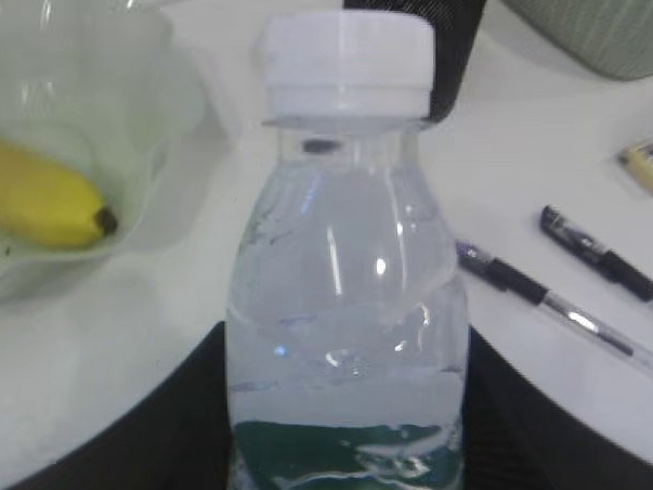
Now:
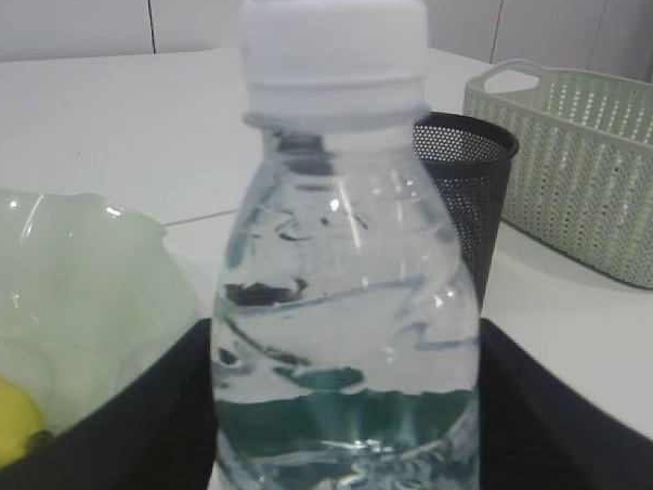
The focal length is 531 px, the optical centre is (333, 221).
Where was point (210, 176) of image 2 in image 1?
out of view
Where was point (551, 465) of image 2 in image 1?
on the gripper
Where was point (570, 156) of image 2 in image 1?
out of view
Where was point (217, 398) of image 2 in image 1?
on the gripper
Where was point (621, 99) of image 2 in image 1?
out of view
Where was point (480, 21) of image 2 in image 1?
out of view
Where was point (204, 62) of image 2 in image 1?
out of view
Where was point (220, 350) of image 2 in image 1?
on the gripper
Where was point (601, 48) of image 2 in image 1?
out of view
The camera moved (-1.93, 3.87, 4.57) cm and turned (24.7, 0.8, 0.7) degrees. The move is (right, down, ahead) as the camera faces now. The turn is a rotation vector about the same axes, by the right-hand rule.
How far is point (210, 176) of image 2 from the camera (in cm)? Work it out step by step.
Same point in image 1: out of view, so can't triangulate
Estimated depth ≈ 44.7 cm
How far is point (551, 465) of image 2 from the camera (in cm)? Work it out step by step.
Same point in image 1: it moves with the camera, so can't triangulate
Estimated depth ≈ 7.7 cm
